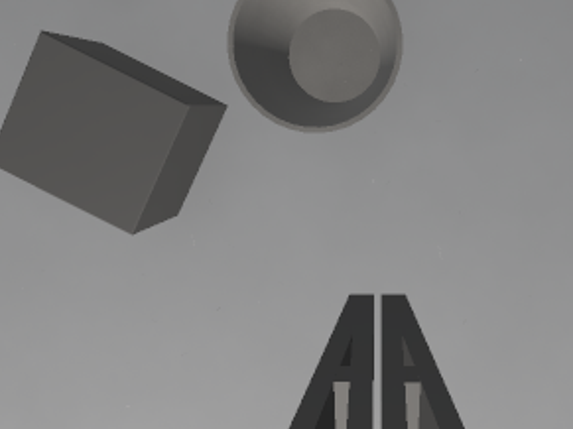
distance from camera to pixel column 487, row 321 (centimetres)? 43 centimetres
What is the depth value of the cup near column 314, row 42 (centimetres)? 42 centimetres
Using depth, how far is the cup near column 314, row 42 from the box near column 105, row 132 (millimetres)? 137 millimetres
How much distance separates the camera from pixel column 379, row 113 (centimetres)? 42 centimetres
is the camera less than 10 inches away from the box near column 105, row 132 no
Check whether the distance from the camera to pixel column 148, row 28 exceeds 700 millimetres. no
